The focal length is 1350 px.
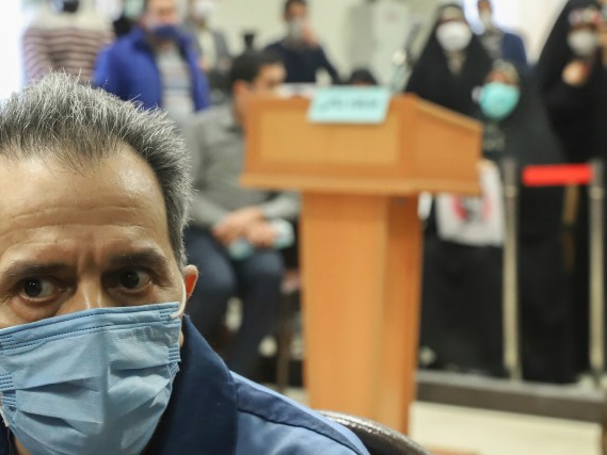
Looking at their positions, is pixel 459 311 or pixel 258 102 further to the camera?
pixel 459 311

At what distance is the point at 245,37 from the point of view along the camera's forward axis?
10264mm

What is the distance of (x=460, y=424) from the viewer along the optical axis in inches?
212

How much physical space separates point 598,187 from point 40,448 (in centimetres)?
497

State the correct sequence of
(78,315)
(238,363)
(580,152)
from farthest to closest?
(580,152), (238,363), (78,315)

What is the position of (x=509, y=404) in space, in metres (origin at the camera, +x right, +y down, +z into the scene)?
(0.85, 0.73, 5.63)

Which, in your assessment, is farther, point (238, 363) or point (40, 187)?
point (238, 363)

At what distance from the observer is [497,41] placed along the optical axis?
726cm

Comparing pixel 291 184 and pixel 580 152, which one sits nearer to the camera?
pixel 291 184

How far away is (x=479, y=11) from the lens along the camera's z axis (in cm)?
771

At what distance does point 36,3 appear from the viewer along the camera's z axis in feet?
31.6

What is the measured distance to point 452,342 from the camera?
6204mm

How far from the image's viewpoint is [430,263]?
246 inches

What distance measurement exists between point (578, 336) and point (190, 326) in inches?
201

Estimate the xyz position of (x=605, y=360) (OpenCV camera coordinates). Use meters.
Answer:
(1.39, 0.61, 6.26)

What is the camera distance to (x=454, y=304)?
20.3 ft

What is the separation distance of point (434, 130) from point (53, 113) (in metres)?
2.68

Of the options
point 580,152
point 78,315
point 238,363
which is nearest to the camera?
point 78,315

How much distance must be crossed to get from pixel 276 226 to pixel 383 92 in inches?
64.9

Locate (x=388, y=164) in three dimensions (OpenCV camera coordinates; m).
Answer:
(0.23, -0.17, 3.71)

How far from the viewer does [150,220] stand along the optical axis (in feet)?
4.12

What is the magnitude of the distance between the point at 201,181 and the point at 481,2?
9.21ft

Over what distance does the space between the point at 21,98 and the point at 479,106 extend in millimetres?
4858
